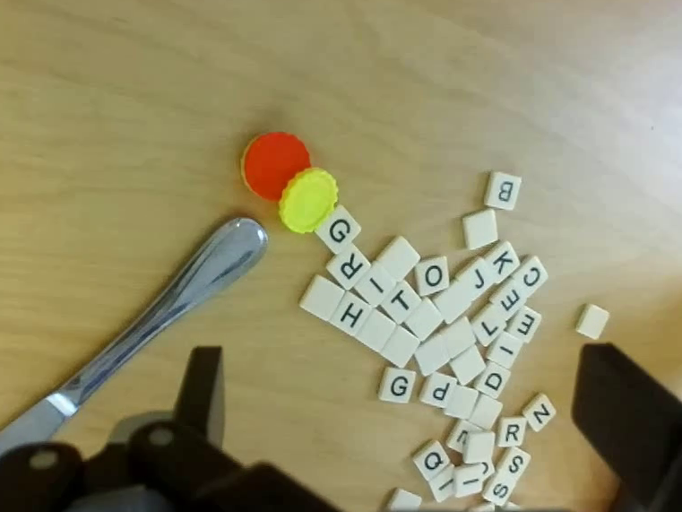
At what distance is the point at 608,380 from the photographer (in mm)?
150

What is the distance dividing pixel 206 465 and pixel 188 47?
227mm

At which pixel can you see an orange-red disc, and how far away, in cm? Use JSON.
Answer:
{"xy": [273, 164], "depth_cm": 30.2}

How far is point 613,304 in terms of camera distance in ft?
1.41

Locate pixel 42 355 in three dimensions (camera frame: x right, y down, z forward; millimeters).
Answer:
(-134, 44, 282)

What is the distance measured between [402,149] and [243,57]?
9.4cm

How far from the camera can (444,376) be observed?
37.7 cm

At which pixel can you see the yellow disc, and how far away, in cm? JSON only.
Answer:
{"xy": [309, 199], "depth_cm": 31.3}

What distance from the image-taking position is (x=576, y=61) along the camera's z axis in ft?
1.25

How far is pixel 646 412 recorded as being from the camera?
0.13 metres

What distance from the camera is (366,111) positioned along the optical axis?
0.33 meters

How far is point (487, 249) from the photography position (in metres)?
0.38

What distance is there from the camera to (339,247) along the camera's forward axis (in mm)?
333

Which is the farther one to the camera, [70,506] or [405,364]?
[405,364]

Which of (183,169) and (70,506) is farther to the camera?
(183,169)

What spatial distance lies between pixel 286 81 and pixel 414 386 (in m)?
0.18

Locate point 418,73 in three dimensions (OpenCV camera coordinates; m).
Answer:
(0.038, -0.091, 0.339)

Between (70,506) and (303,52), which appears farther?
(303,52)

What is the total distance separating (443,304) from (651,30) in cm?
19.7
